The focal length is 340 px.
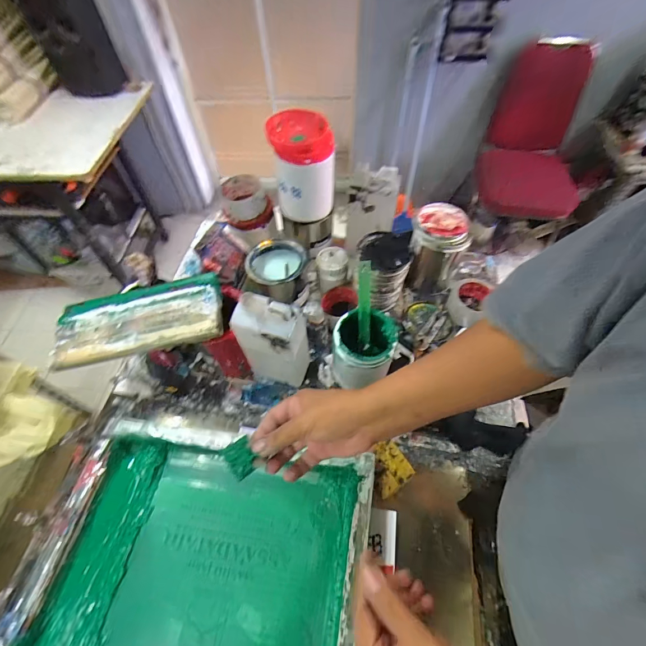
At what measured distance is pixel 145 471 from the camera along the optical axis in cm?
57.3

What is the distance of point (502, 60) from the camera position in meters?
1.599

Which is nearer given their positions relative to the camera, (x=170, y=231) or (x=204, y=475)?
(x=204, y=475)

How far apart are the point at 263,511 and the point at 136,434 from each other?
0.825 feet

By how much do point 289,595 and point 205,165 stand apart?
7.407ft

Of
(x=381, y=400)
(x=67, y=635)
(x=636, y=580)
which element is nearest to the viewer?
(x=636, y=580)

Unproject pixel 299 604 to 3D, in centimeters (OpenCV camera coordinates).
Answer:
(-3.3, 38.7, 47.0)

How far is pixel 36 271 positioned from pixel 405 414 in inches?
78.94

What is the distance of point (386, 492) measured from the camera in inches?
21.01

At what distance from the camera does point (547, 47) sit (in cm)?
148.3

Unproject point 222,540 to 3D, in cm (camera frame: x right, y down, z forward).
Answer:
(-15.1, 32.8, 51.4)

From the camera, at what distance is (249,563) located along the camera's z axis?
1.629 ft

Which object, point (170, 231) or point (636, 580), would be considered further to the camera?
point (170, 231)

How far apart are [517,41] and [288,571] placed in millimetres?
2107

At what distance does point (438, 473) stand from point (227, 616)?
0.373 m

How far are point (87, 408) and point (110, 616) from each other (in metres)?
1.207

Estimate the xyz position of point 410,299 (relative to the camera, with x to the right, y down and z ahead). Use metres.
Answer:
(0.192, -0.052, 0.751)

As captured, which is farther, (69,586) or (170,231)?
(170,231)

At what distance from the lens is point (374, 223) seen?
0.722 metres

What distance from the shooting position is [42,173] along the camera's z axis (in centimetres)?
116.0

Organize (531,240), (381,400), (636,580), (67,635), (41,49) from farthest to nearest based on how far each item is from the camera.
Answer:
(531,240) > (41,49) > (67,635) > (381,400) > (636,580)

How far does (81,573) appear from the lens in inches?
20.03

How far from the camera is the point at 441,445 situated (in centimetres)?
59.8
